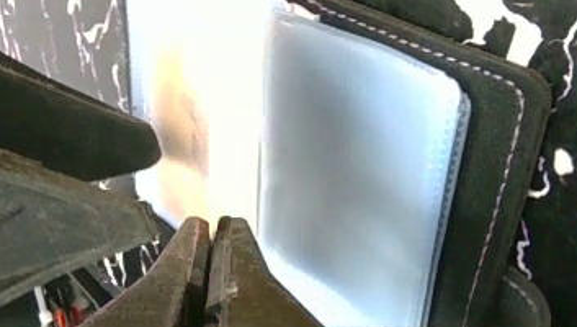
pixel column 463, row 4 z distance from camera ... 5.4 inches
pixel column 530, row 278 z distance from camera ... 5.7 inches
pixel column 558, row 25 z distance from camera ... 4.9 inches
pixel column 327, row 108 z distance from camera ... 6.6 inches
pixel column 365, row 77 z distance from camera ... 6.1 inches
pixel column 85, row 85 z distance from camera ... 12.2 inches
